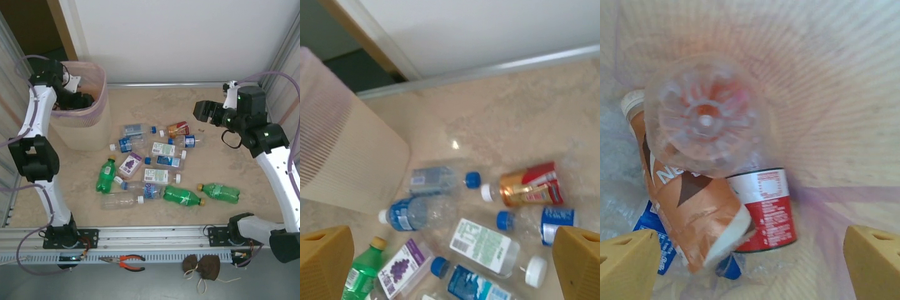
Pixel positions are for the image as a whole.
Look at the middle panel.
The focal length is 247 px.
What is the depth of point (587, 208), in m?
0.37
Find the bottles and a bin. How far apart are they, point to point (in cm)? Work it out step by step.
Bottles: at (484, 240), depth: about 38.5 cm
Bin: at (321, 156), depth: about 40.9 cm
Gap across the image: about 29.8 cm
Depth gap = 40.9 - 38.5 = 2.4 cm
Total distance = sqrt(gap across the image^2 + depth gap^2) = sqrt(29.8^2 + 2.4^2) = 29.9 cm
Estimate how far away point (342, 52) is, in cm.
288.8
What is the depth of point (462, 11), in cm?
57.5
